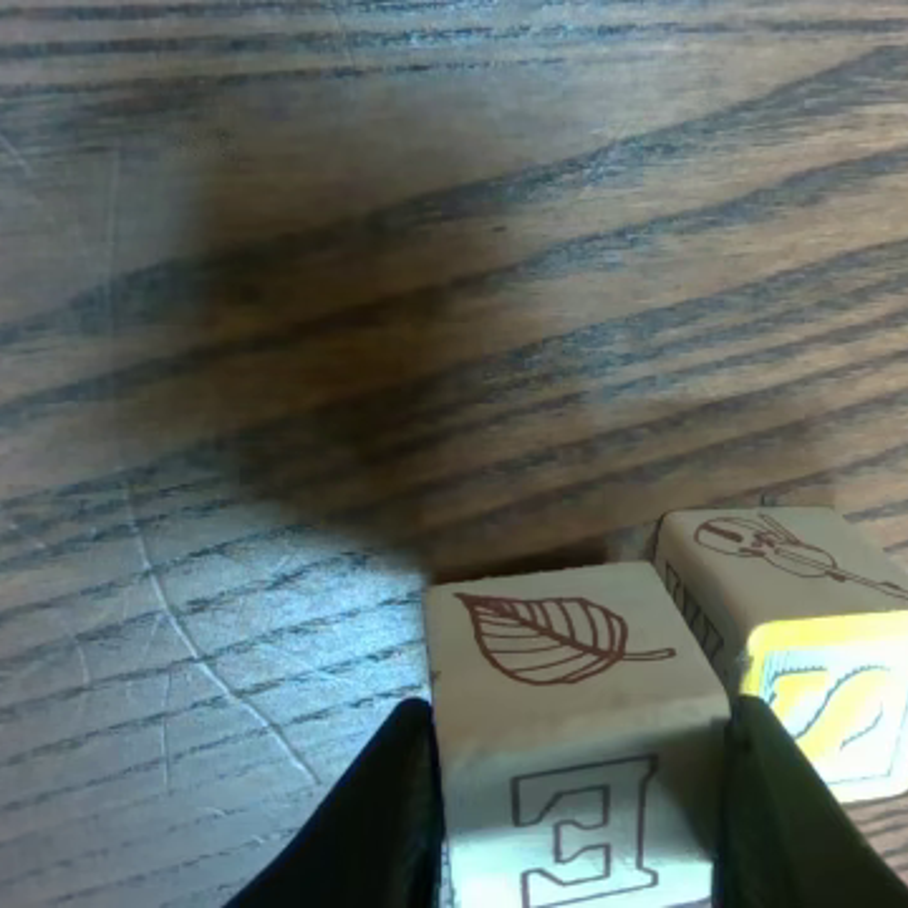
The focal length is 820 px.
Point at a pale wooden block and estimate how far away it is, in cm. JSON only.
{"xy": [581, 707], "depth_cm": 8.4}
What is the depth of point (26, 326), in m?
0.093
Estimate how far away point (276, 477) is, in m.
0.106
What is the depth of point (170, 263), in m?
0.094
